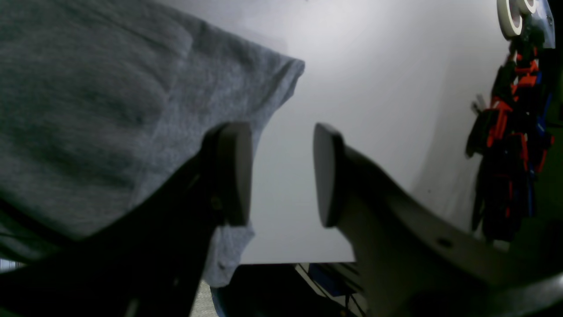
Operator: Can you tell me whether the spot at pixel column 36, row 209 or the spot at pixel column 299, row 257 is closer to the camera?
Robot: The spot at pixel column 36, row 209.
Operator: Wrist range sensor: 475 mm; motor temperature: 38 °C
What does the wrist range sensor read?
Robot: 475 mm
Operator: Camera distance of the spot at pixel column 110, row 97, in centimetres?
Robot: 16.1 cm.
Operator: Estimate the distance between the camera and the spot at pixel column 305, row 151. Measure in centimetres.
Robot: 26.8 cm.
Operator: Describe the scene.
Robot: A piece of dark grey fabric lies crumpled on a pale tabletop, with two black gripper fingers in front of it. On the right is a bundle of dark items with red and blue parts, near some white rings at the top. Dark cables can be seen past the table's near edge.
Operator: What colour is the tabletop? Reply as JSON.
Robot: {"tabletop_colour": "white"}
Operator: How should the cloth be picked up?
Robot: Pinch a raised fold or loose edge gently between the fingers and lift slowly.
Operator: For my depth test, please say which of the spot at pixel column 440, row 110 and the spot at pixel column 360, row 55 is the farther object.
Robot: The spot at pixel column 440, row 110.
